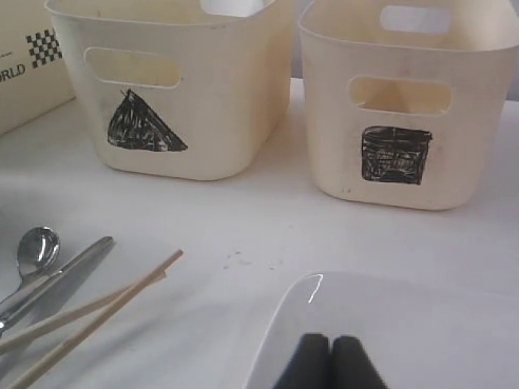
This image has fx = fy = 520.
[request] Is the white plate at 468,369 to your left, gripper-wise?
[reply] No
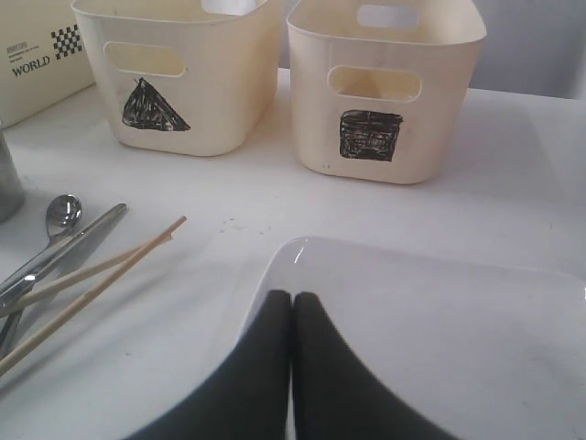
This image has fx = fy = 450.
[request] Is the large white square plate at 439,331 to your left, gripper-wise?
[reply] No
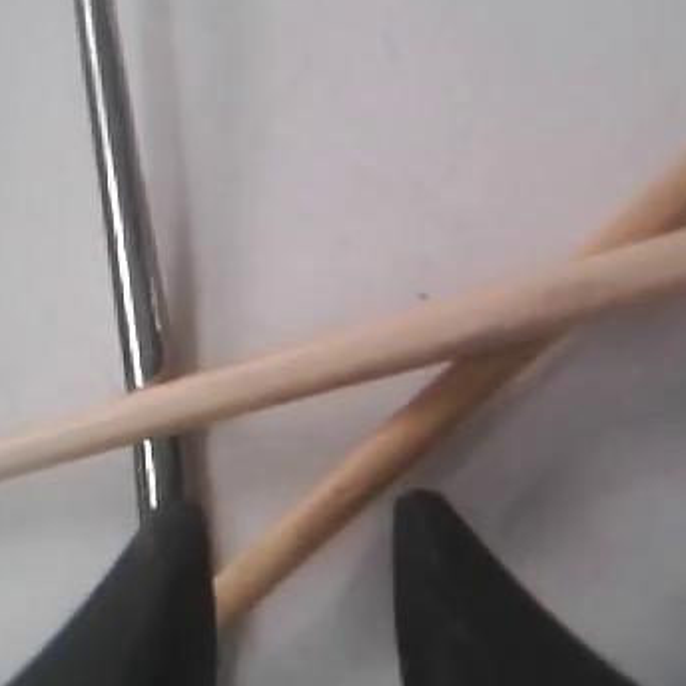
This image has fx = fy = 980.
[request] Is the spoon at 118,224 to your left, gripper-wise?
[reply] Yes
